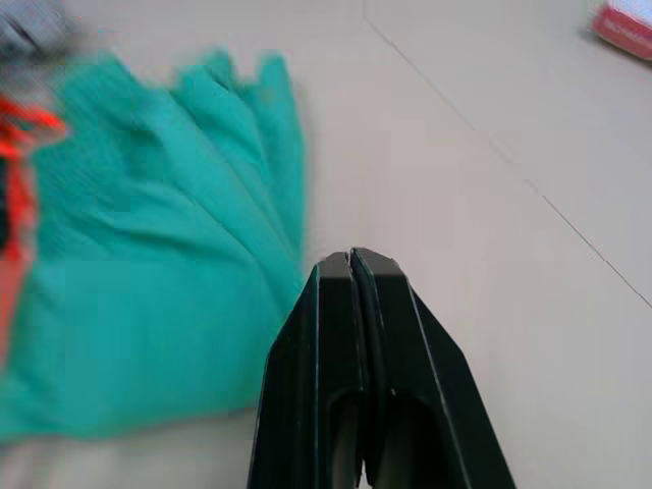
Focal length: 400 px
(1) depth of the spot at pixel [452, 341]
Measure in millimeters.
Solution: 66
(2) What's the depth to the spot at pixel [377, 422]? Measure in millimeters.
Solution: 60
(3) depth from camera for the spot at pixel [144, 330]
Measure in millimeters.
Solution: 136
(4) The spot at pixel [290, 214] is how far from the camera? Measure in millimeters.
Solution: 182
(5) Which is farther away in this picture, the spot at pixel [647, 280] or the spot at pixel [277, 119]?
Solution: spot at pixel [277, 119]
